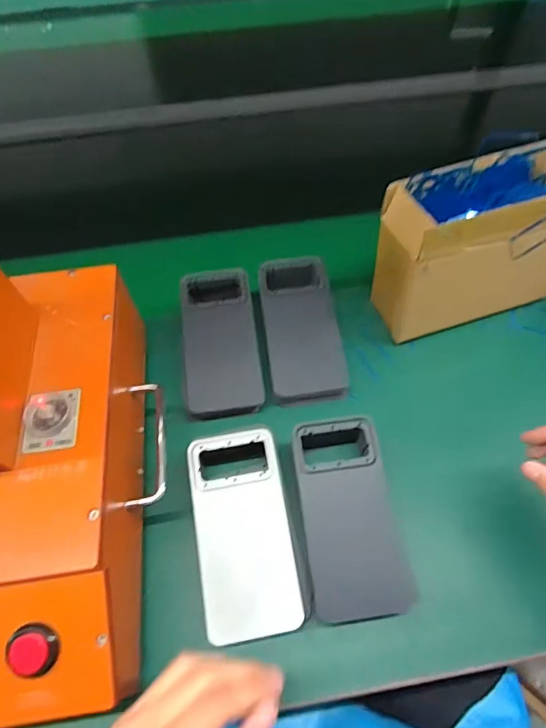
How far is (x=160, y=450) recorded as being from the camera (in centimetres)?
37.2

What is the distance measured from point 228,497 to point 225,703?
15.3 cm

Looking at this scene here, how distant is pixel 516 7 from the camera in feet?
3.58

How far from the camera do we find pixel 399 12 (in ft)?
4.18

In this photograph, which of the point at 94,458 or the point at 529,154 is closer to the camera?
the point at 94,458

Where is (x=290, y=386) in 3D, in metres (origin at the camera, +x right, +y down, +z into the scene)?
(0.018, 0.023, 0.442)

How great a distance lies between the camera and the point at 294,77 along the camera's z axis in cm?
144.2

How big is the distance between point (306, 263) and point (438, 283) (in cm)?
14.8

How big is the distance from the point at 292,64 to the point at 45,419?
1.47 metres

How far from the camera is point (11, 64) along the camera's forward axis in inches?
35.91

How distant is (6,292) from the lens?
36.0cm

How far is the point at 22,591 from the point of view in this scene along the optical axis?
0.934ft

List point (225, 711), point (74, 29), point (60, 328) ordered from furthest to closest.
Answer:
point (74, 29) → point (60, 328) → point (225, 711)

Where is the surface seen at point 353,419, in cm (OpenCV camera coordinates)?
(7.3, 5.1, 39.4)

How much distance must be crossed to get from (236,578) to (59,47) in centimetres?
114.0

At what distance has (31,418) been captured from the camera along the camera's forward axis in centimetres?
33.5

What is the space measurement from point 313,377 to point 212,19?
3.373 feet

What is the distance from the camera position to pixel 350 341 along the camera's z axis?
48.4cm

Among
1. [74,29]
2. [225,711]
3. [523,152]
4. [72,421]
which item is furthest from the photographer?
[74,29]

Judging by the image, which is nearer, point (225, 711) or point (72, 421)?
point (225, 711)

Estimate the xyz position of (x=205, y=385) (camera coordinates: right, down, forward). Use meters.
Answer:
(-0.066, 0.023, 0.439)

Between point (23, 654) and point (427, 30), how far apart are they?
1649 millimetres

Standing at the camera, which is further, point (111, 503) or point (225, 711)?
point (111, 503)
